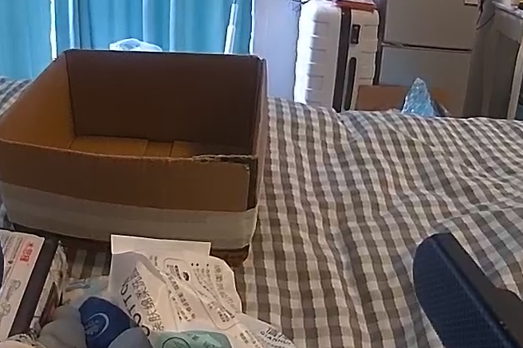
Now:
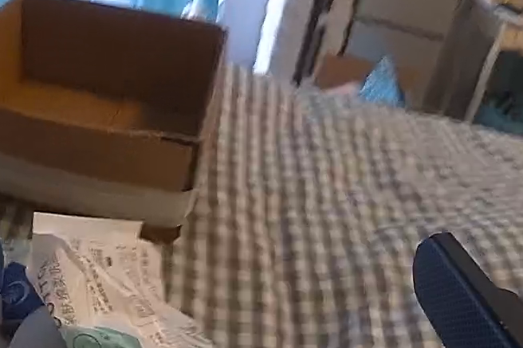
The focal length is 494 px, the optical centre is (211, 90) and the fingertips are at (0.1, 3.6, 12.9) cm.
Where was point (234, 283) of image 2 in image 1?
[306, 293]
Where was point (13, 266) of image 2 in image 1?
[92, 300]
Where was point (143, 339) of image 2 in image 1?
[229, 336]
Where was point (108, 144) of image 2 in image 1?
[169, 174]
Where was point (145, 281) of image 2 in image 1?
[222, 294]
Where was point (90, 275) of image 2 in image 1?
[171, 286]
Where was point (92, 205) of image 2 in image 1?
[160, 234]
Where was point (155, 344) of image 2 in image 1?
[241, 342]
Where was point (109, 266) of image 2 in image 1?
[187, 280]
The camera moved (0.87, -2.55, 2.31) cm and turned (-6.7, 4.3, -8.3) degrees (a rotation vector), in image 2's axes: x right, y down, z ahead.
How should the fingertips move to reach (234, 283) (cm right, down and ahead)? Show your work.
Same point in image 1: (306, 293)
Lens distortion: too large to triangulate
Depth ~ 37.0 cm
Right of the camera ~ 1.8 cm
Down from the camera ~ 15.3 cm
From the fingertips = (right, down, depth) - fingertips = (1.8, 15.3, 37.0) - (0.1, 3.6, 12.9) = (1.7, 11.7, 24.1) cm
Would the fingertips close on that exact spot? no
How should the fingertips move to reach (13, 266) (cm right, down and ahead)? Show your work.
Same point in image 1: (92, 300)
Lens distortion: large, but it has little effect on this depth
Without the rotation = (92, 300) rotated by (6.7, -4.3, 8.3) degrees = (33, 217)
Parallax in y = 217 - 266 = -49 px
Pixels from centre = 217 - 90 = 127 px
Depth = (focal length * move down - pixels from centre * move ahead) / parallax = (494 * (-2.55) - 127 * 2.31) / (-49) = (-1259.7 - 293.37) / (-49) = -1553.07 / (-49) = 31.7 cm
Right of the camera ~ -14.2 cm
Down from the camera ~ 12.6 cm
From the fingertips = (right, down, depth) - fingertips = (-14.2, 12.6, 31.7) - (0.1, 3.6, 12.9) = (-14.3, 9.0, 18.8) cm
Would the fingertips close on that exact spot? no
